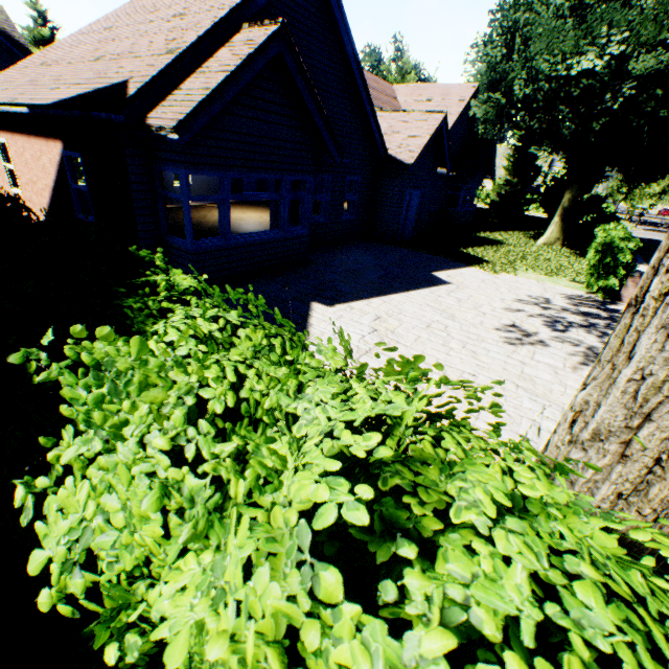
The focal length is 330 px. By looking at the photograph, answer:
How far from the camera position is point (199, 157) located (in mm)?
6832

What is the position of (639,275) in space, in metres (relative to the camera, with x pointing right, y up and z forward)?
(9.36, 1.81, 10.27)

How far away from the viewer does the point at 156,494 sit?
836 mm

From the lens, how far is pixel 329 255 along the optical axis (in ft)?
39.8

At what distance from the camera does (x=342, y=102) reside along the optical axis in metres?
11.4

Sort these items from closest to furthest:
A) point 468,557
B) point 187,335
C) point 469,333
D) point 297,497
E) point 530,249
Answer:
point 297,497 → point 468,557 → point 187,335 → point 469,333 → point 530,249

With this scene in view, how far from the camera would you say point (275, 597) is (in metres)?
0.73

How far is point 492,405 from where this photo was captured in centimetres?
152

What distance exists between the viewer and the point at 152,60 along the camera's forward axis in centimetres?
681

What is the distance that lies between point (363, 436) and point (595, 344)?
878 cm

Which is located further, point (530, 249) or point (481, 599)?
point (530, 249)

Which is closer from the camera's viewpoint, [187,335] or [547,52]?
[187,335]

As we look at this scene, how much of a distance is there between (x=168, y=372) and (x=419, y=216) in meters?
17.8

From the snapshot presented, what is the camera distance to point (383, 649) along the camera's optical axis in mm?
602

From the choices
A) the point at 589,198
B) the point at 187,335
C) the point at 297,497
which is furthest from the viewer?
the point at 589,198

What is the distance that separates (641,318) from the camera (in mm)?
1087

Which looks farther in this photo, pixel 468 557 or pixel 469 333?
pixel 469 333

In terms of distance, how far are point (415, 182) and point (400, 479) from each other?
16.5 meters

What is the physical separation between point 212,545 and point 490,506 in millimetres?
835

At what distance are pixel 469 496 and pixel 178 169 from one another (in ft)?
25.5

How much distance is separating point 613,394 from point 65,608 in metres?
1.94

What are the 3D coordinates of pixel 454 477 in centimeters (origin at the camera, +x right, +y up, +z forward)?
(44, -52, 123)

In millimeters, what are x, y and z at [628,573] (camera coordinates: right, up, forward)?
(734, -596, 834)
